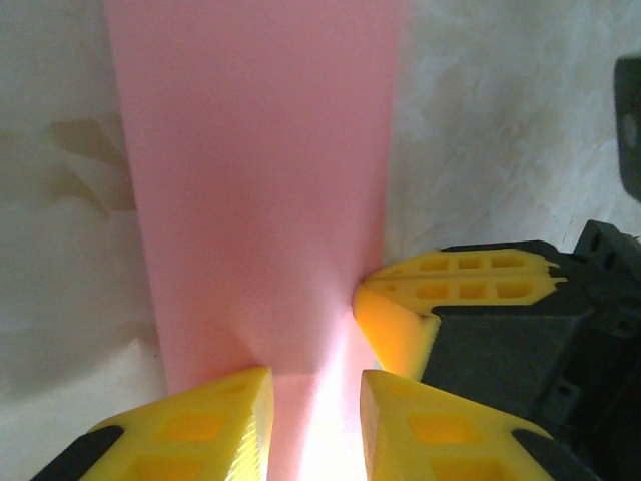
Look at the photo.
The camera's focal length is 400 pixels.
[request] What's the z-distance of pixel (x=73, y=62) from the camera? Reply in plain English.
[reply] The depth of pixel (x=73, y=62) is 75 mm.
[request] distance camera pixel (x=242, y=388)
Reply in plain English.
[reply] Relative to the camera, pixel (x=242, y=388) sits at a depth of 79 mm.
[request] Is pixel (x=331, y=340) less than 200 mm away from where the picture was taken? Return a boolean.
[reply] True
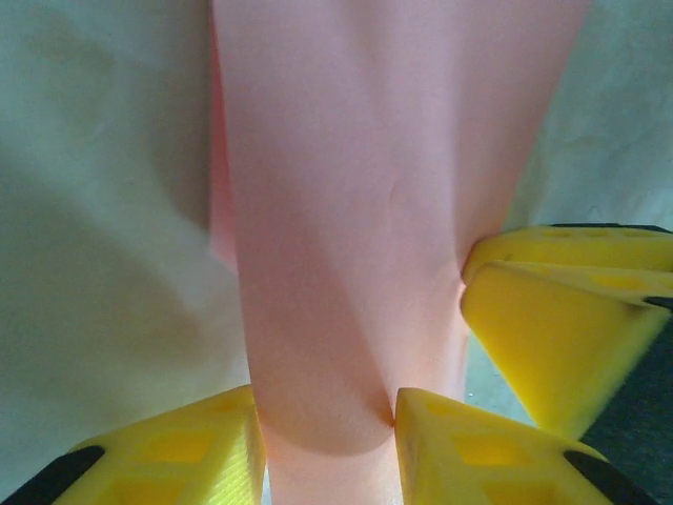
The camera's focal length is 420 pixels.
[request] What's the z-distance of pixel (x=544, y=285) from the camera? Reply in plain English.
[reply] The depth of pixel (x=544, y=285) is 88 mm.
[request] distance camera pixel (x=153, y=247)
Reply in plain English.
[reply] Relative to the camera, pixel (x=153, y=247) sits at a depth of 70 mm.
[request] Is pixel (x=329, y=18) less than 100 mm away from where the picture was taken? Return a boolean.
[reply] True
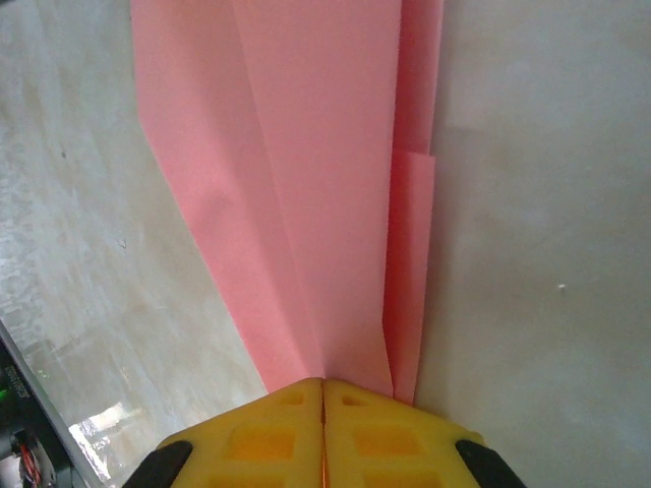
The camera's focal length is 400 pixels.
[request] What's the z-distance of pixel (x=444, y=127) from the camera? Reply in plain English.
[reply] The depth of pixel (x=444, y=127) is 64 mm.
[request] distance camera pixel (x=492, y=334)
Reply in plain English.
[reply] Relative to the camera, pixel (x=492, y=334) sits at a depth of 66 mm.
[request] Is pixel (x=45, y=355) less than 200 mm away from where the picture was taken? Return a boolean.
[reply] False
